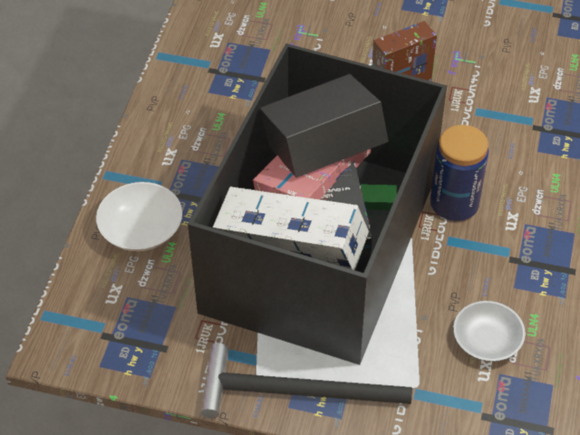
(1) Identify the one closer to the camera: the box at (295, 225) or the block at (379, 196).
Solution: box
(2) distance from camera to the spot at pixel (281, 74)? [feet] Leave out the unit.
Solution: 6.5
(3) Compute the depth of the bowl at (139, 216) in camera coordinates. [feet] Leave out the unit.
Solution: 6.8
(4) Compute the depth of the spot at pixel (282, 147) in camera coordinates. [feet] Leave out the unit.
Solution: 6.1
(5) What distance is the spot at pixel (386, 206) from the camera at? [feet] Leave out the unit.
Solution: 6.7
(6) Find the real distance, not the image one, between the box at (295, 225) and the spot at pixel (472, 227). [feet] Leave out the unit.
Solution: 1.3
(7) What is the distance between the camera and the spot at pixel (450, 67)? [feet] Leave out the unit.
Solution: 7.4
